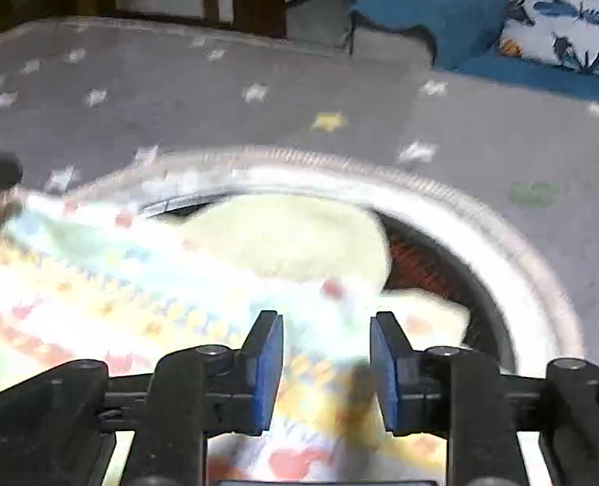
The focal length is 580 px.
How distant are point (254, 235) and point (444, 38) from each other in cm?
102.7

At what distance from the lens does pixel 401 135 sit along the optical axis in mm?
359

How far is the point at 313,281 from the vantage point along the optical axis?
227 mm

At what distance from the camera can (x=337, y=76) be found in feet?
1.47

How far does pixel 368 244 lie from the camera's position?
9.68 inches

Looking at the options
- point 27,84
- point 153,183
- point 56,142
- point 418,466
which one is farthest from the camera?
point 27,84

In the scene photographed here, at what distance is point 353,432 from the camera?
0.562 feet

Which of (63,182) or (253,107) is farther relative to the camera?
(253,107)

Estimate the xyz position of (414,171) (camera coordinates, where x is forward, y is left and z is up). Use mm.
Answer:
(322, -66, 40)

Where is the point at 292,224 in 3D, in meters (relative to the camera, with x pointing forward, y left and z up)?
(0.255, 0.003, 0.008)

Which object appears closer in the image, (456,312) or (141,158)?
(456,312)

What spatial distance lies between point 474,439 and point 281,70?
428 mm

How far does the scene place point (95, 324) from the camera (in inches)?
8.15

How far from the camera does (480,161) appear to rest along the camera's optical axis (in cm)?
33.0

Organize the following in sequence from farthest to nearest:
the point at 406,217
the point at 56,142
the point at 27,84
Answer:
the point at 27,84 > the point at 56,142 > the point at 406,217

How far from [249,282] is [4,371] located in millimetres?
102

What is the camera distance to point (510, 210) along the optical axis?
0.29 metres

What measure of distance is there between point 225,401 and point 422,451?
0.09 meters

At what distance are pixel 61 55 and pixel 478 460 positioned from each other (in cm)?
59.0

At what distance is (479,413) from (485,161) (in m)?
0.28

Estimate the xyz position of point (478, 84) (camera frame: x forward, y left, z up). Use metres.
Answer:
(0.426, -0.141, 0.124)

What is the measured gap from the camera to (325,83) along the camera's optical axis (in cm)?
43.2

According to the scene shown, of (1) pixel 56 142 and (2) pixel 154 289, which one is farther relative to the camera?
(1) pixel 56 142
